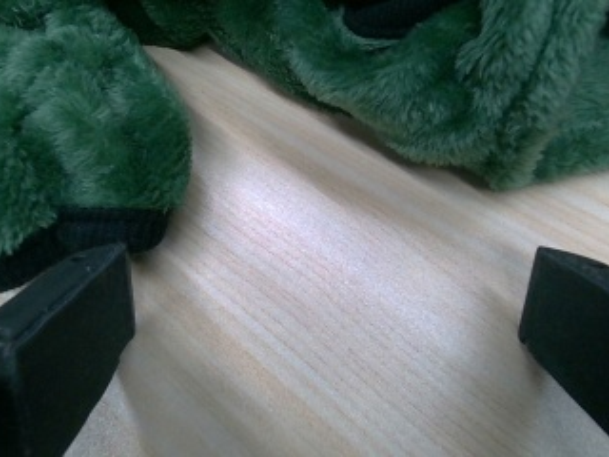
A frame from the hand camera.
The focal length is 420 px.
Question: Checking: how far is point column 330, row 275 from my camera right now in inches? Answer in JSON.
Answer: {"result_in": 4.2}

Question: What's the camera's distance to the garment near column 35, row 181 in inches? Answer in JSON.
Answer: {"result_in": 3.3}

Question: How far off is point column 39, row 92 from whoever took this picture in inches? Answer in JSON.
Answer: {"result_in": 3.5}

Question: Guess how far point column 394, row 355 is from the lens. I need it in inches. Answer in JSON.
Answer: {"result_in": 3.9}

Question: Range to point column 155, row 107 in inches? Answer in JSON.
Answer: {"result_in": 4.0}

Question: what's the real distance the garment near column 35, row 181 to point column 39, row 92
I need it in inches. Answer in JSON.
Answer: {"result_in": 0.8}

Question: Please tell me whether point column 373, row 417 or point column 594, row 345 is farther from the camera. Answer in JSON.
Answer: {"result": "point column 373, row 417"}

